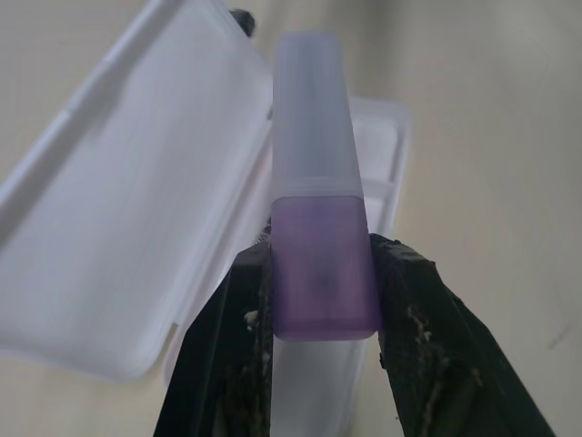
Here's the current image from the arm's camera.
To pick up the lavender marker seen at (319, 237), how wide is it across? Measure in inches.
1.0 inches
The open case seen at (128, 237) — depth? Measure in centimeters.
15.8 centimeters
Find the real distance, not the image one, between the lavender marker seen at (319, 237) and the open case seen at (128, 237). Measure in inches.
4.0 inches
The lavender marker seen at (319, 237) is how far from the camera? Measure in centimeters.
9.6 centimeters
